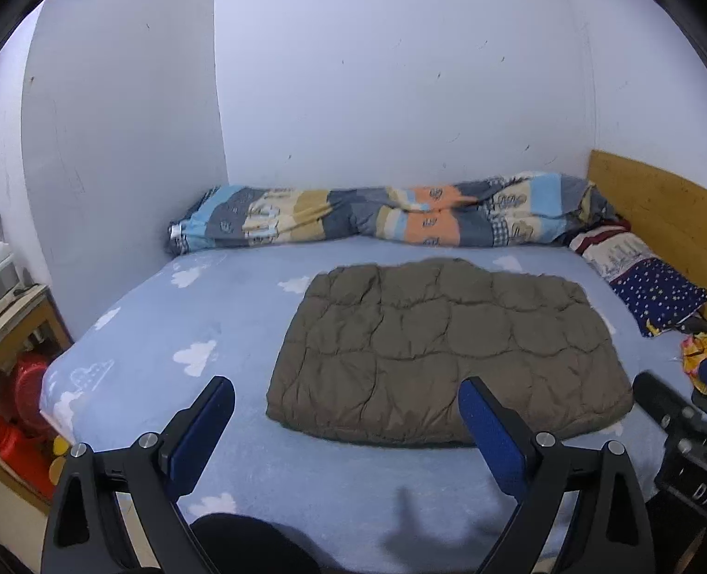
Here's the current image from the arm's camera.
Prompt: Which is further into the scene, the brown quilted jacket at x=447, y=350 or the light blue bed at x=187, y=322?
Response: light blue bed

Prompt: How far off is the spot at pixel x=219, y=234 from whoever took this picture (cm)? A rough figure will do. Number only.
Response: 90

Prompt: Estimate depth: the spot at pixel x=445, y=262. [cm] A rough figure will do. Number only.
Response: 45

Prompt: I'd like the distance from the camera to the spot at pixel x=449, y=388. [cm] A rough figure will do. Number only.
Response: 29

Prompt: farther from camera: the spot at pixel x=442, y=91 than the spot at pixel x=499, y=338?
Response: yep

